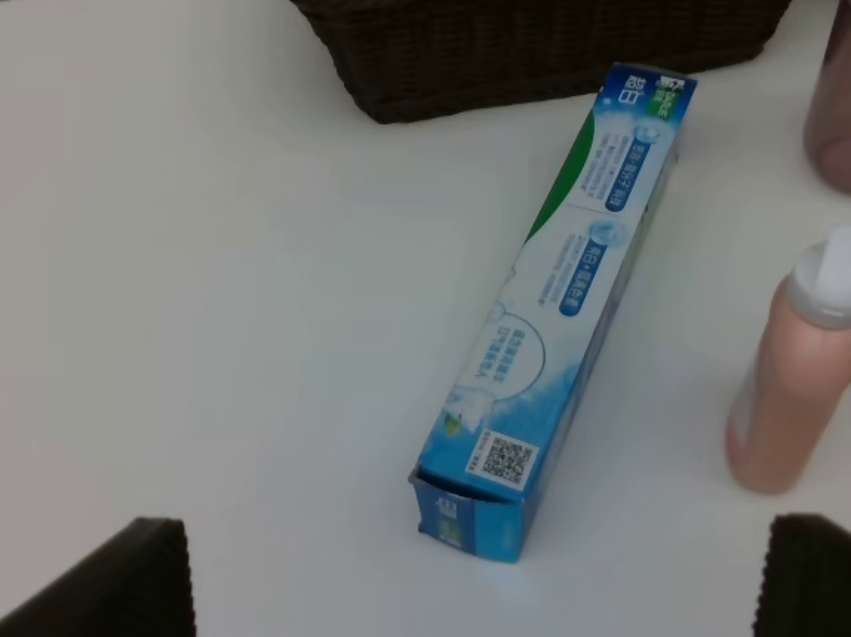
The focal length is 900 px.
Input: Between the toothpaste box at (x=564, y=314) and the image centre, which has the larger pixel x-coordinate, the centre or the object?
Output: the object
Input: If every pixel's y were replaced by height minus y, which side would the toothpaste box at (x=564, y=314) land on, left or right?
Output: right
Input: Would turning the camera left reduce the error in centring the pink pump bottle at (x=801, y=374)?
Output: no
